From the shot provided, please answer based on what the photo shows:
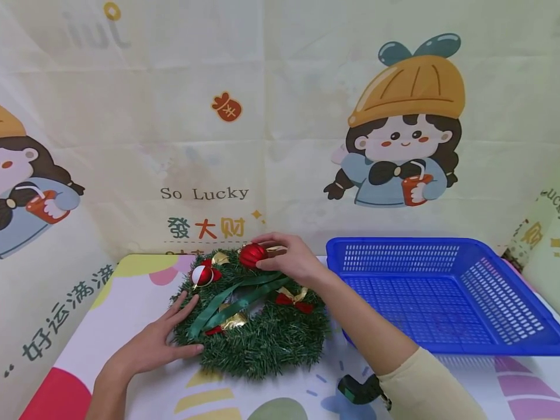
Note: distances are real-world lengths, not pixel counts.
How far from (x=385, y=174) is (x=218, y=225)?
1.372ft

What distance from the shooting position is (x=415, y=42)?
0.472m

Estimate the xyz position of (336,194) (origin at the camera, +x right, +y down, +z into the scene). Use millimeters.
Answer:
(132, -40, 645)

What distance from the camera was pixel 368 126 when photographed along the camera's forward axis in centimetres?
56.0

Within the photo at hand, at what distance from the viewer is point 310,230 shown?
68.6cm

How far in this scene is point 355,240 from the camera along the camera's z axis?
2.031ft

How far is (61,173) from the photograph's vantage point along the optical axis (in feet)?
1.846

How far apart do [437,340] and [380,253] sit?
0.210 meters

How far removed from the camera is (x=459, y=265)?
640 millimetres

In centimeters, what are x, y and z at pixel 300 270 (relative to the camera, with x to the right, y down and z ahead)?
(3.2, 10.7, 43.0)

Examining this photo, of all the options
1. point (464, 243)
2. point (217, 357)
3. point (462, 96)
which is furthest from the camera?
point (464, 243)

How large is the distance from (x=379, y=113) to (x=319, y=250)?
0.380m

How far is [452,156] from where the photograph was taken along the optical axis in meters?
0.600

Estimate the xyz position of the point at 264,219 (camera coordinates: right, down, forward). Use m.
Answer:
(-0.040, 0.026, 0.671)

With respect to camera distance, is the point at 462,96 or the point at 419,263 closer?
the point at 462,96

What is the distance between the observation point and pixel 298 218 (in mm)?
671

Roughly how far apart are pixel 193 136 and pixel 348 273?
497mm

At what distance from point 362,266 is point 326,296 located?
27.9 cm

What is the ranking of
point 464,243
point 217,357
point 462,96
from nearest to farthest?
point 217,357
point 462,96
point 464,243

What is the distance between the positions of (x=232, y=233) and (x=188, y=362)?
0.322 meters

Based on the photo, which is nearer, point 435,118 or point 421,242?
point 435,118

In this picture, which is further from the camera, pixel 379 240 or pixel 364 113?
pixel 379 240

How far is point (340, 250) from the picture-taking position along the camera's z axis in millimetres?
618
